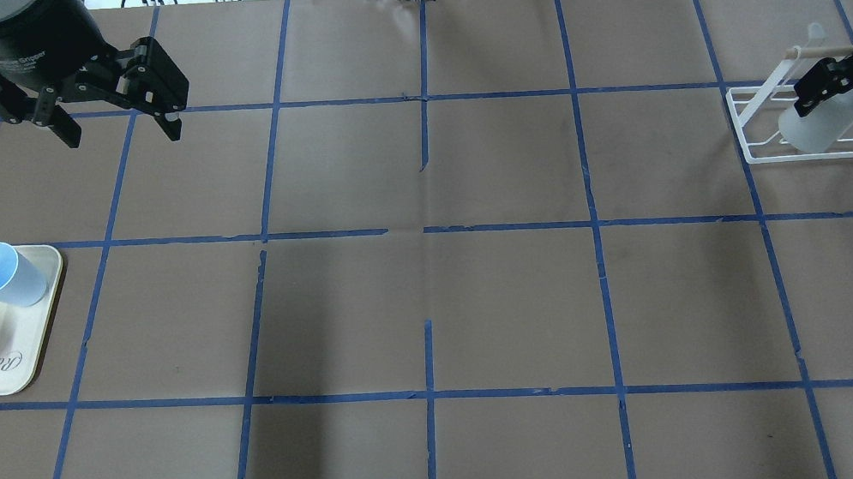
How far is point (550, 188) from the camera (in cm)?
90.1
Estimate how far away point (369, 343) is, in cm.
82.0
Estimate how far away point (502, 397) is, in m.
0.78
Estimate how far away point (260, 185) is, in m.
0.93
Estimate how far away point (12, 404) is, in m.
0.81
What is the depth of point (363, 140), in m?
0.95
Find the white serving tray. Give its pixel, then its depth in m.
(18, 336), 0.841 m
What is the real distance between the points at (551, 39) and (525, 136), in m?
0.20
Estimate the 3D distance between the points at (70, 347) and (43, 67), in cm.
55.9
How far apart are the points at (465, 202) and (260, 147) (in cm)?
34.0
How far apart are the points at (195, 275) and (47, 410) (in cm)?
25.8
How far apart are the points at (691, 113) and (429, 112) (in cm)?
41.4
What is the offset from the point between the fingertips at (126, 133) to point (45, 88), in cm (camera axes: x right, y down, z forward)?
-1.6, -1.7, -9.1
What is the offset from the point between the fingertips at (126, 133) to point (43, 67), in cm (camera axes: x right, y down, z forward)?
0.8, -2.1, -13.4
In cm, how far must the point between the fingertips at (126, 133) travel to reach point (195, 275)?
37.2
